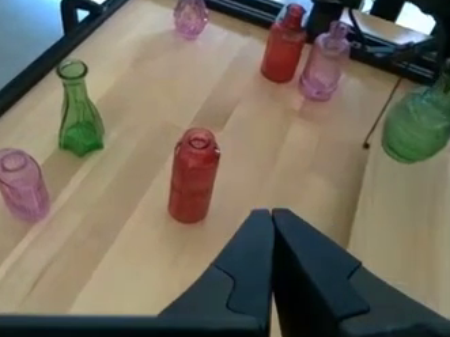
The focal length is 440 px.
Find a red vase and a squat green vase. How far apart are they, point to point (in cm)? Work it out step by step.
Red vase: at (197, 150), depth ≈ 47.0 cm
Squat green vase: at (420, 124), depth ≈ 48.1 cm
Difference in the image plane ≈ 24.5 cm
Depth difference = 48.1 - 47.0 = 1.1 cm
Straight-line distance = sqrt(difference in the image plane^2 + depth difference^2) = sqrt(24.5^2 + 1.1^2) = 24.5 cm
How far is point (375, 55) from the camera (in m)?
0.815
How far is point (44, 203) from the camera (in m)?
0.523
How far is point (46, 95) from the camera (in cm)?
65.7
